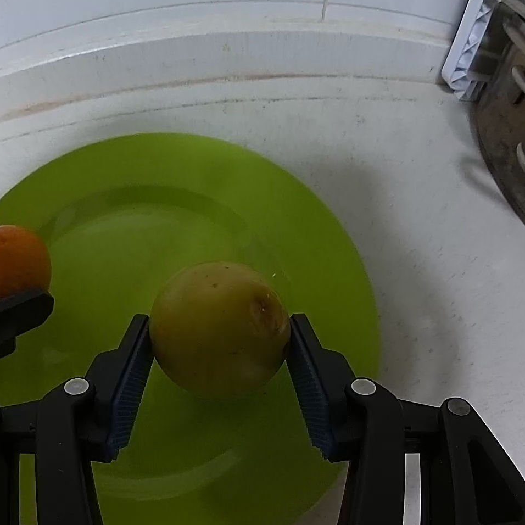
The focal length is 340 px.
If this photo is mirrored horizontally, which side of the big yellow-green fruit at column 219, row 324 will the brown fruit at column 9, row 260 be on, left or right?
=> right
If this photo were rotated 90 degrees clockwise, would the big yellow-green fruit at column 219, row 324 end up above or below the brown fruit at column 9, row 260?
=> below
